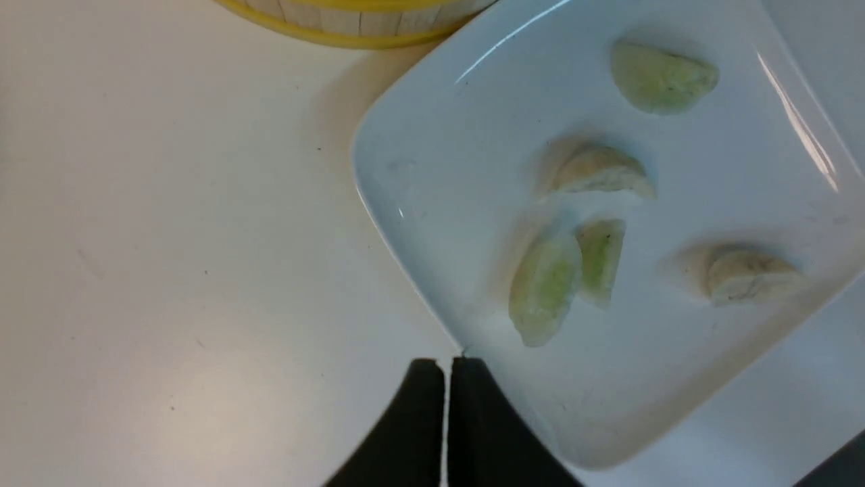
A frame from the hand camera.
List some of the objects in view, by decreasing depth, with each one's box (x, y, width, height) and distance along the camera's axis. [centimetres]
- banana slice: [707, 250, 98, 56], 32.4 cm
- banana slice: [577, 220, 49, 89], 32.2 cm
- banana slice: [611, 42, 109, 73], 31.9 cm
- white plastic tray: [353, 0, 512, 469], 31.8 cm
- banana slice: [509, 232, 73, 115], 31.0 cm
- banana slice: [552, 147, 105, 53], 30.9 cm

